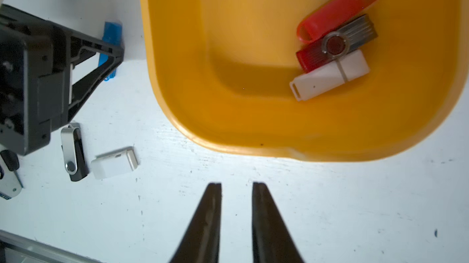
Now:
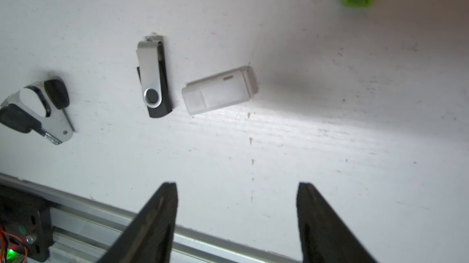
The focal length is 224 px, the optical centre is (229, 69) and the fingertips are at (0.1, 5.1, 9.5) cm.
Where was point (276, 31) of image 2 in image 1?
[147, 125]
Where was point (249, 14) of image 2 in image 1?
[130, 113]
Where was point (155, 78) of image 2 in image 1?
[72, 154]
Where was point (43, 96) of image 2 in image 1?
out of view
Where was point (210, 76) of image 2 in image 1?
[110, 152]
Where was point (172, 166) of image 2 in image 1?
[90, 215]
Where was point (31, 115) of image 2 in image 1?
out of view
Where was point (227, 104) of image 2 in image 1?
[119, 173]
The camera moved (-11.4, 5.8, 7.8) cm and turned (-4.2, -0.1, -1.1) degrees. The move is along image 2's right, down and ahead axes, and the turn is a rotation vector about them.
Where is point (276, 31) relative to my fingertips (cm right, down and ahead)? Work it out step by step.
Same point in image 1: (147, 125)
Lens distortion: small
With the camera's turn undone = (147, 125) rotated by (4.2, 0.1, 1.1) degrees = (148, 106)
Shift in x = 148 - 276 = -128 px
Pixels from centre = 148 - 229 = -81 px
Depth = (focal length · move right - pixels from centre · move ahead) / shift = (224 · (-11.4) - (-81) · 7.8) / (-128) = (-2553.6 - (-631.8)) / (-128) = -1921.8 / (-128) = 15.0 cm
Right of the camera ≈ 3.1 cm
Down from the camera ≈ -2.3 cm
From the fingertips = (right, down, depth) - fingertips = (3.1, -2.3, 15.0) - (0.1, 5.1, 9.5) = (3.0, -7.4, 5.5) cm
Would the fingertips close on that exact spot? no
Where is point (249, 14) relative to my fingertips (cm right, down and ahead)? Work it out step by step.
Same point in image 1: (130, 113)
Lens distortion: small
With the camera's turn undone = (130, 113) rotated by (4.2, 0.1, 1.1) degrees = (131, 94)
Shift in x = 131 - 249 = -118 px
Pixels from centre = 131 - 229 = -98 px
Depth = (focal length · move right - pixels from centre · move ahead) / shift = (224 · (-11.4) - (-98) · 7.8) / (-118) = (-2553.6 - (-764.4)) / (-118) = -1789.2 / (-118) = 15.2 cm
Right of the camera ≈ 1.4 cm
Down from the camera ≈ -3.5 cm
From the fingertips = (right, down, depth) - fingertips = (1.4, -3.5, 15.2) - (0.1, 5.1, 9.5) = (1.3, -8.6, 5.7) cm
Would the fingertips close on that exact spot? no
